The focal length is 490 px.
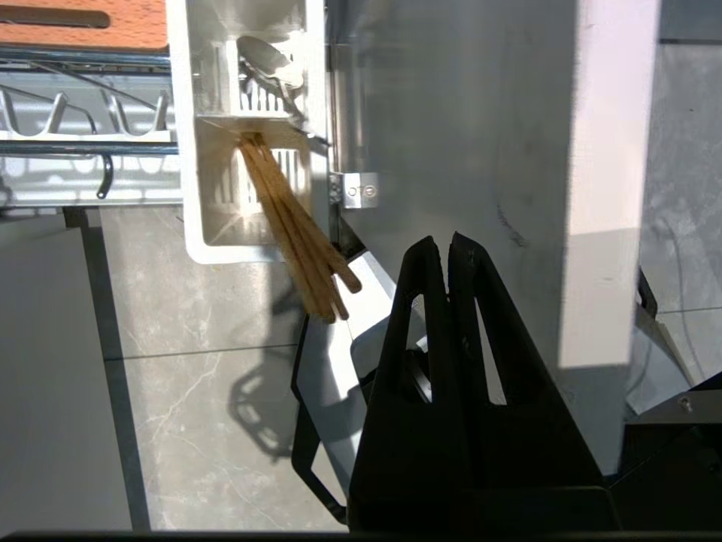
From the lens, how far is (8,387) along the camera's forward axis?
1.797ft

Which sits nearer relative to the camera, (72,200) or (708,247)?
(72,200)

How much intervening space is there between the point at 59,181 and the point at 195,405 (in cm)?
46.9

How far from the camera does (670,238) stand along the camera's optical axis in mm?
940

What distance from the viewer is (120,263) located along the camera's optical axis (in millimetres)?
847

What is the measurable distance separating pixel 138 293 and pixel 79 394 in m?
0.22

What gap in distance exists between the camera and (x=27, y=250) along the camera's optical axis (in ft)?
2.04

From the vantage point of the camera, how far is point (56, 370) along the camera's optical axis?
0.64 metres

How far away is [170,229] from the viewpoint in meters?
0.85

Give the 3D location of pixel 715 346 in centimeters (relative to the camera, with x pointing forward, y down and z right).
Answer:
(104.8, 17.4, 81.3)

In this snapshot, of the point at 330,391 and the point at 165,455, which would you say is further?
the point at 165,455

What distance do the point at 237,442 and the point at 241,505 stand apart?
0.517 ft

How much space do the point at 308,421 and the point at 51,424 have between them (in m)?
0.32

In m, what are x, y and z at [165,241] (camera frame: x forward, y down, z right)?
(0.850, -0.050, -0.331)

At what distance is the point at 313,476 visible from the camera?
72.9 cm

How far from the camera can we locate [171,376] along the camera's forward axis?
915mm

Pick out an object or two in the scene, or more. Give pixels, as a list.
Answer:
- wooden chopsticks (295, 226)
- silver spoon (269, 63)
